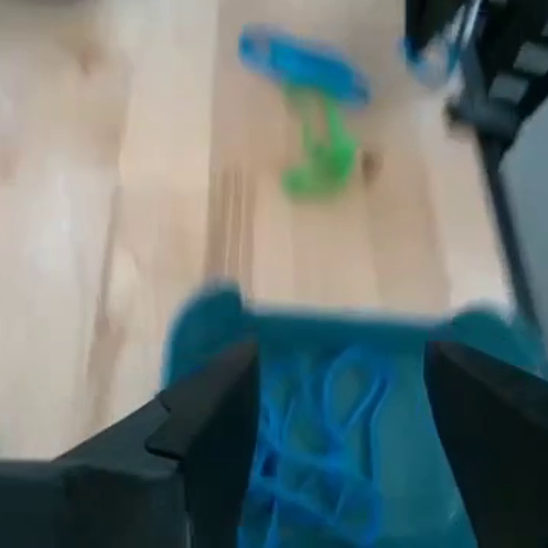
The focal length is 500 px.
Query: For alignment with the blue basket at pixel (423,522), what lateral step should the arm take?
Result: Right: 4.6 centimeters
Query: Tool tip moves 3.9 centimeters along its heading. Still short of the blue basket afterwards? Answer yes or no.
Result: Yes
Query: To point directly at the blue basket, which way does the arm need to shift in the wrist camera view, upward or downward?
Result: Down
